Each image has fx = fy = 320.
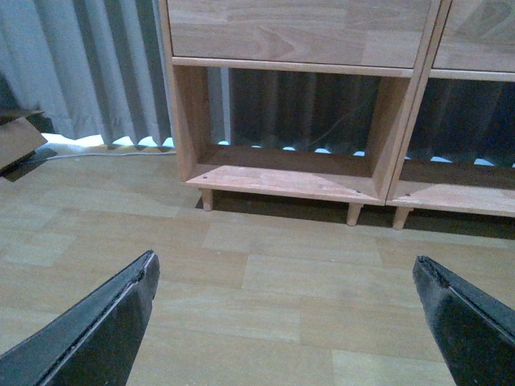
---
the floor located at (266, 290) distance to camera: 77.2 cm
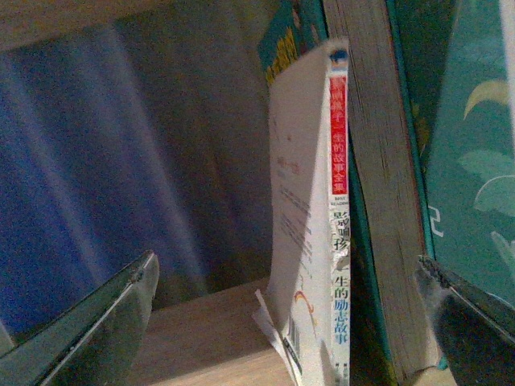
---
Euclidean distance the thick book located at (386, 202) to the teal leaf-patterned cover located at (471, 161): 4.8 cm
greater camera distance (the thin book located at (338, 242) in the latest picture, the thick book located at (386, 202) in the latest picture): the thick book
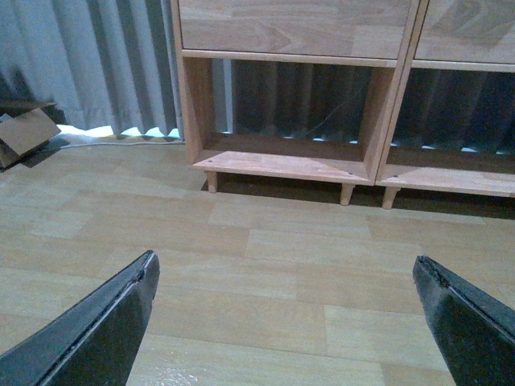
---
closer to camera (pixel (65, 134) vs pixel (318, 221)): pixel (318, 221)
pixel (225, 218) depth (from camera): 101.0 cm
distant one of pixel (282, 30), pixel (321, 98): pixel (321, 98)
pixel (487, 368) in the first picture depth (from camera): 7.4 cm
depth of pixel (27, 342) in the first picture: 6.5 cm
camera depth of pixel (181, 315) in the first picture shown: 70.7 cm
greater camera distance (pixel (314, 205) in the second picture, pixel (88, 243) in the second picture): pixel (88, 243) in the second picture
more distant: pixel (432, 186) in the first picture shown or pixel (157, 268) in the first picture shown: pixel (432, 186) in the first picture shown
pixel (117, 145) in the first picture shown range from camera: 136.7 cm
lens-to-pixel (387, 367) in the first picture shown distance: 61.4 cm
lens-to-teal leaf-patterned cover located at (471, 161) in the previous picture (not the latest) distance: 13.1 cm
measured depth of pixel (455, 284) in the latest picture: 8.5 cm
